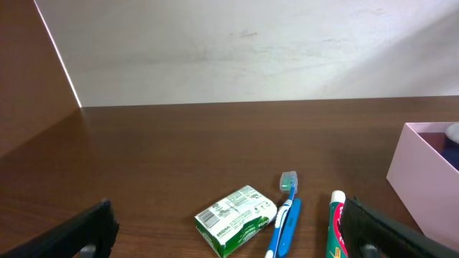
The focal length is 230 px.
- the green-and-white Dettol soap pack range from camera: 25.5 cm
- the green-and-white Dettol soap pack lateral offset from the jaws: right by 0.2 cm
- depth reading for the toothbrush at pixel (x=289, y=179): 33.1 cm
- lateral move to align with the toothbrush at pixel (x=289, y=179): right by 8.4 cm
- Wrist camera up/down from the tool axis toward the green-and-white Dettol soap pack: down
